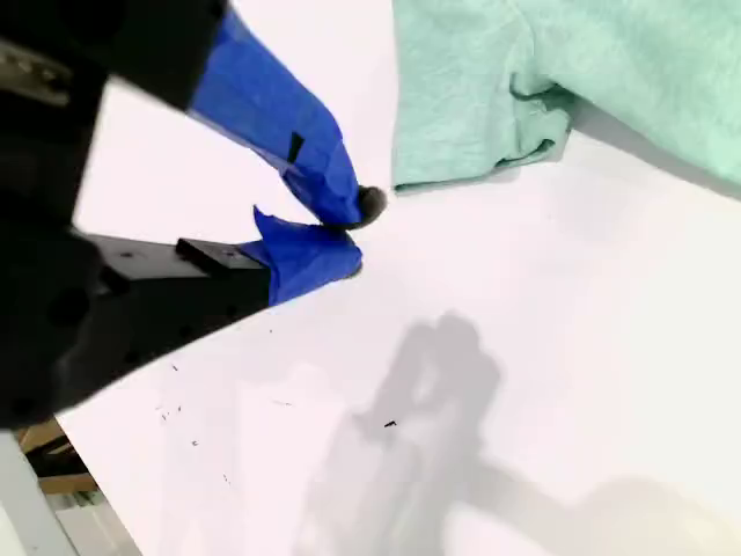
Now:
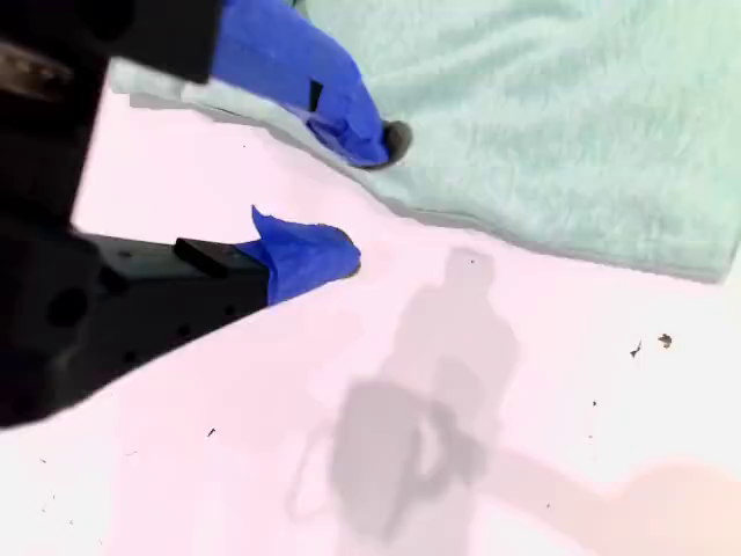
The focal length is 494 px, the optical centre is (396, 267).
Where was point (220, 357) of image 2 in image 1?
[456, 339]
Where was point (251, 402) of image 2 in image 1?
[494, 411]
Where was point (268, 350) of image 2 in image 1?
[531, 356]
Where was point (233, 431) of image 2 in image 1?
[461, 434]
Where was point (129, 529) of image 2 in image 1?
[308, 483]
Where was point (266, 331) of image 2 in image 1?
[533, 332]
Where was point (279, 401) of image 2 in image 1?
[538, 426]
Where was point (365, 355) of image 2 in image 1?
[705, 421]
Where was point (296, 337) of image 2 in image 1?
[582, 356]
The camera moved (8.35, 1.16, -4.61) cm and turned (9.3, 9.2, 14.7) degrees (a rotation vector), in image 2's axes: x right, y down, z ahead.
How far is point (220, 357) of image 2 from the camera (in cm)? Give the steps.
Match in image 1: (456, 339)
Lens distortion: small
With the camera's turn undone = (456, 339) rotated by (-9.3, -9.2, -14.7) degrees = (405, 414)
Disparity in x = 405 - 220 = 185 px
Pixels from centre = 405 - 396 = 9 px
Depth = (focal length * move right - pixels from centre * move ahead) / disparity = (494 * 8.35 - 9 * (-4.61)) / 185 = (4124.9 - (-41.49)) / 185 = 4166.39 / 185 = 22.5 cm
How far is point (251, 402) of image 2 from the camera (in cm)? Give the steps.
Match in image 1: (494, 411)
Lens distortion: too large to triangulate
Estimated depth ~ 21.1 cm
